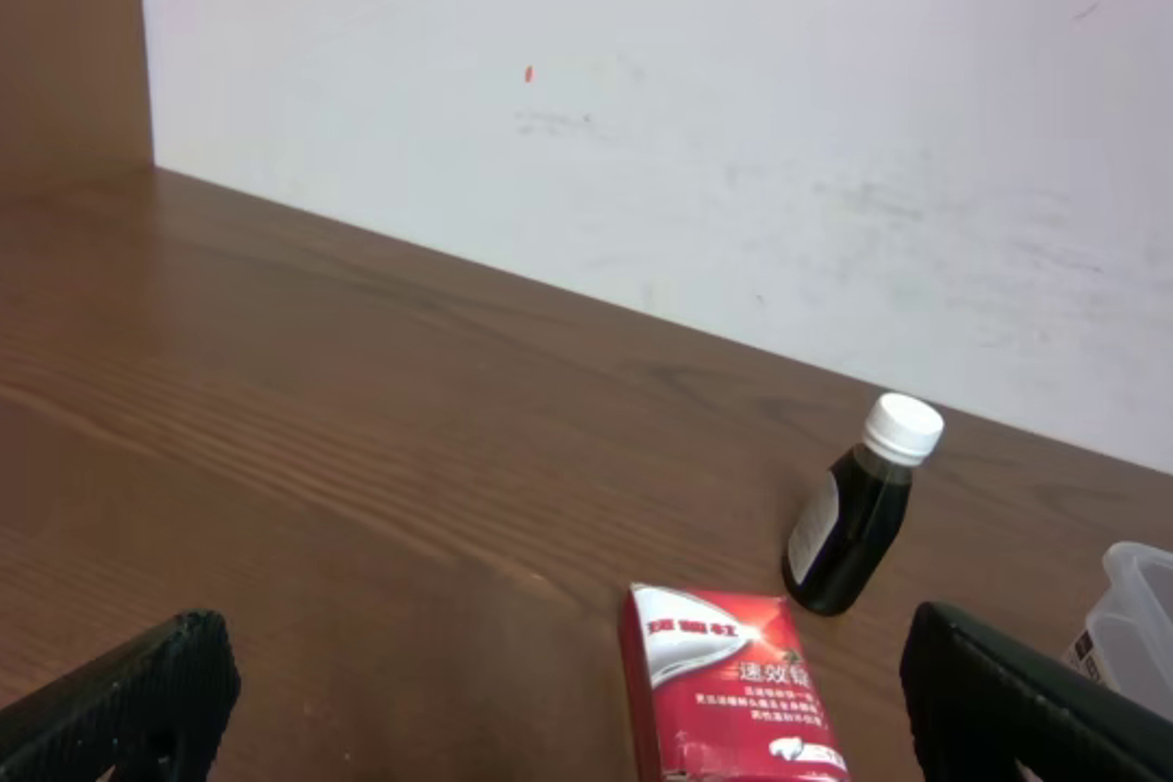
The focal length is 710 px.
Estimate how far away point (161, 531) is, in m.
0.311
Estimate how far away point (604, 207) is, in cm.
59.0
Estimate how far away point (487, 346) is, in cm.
51.8
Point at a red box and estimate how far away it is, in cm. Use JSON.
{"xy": [728, 709], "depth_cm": 25.0}
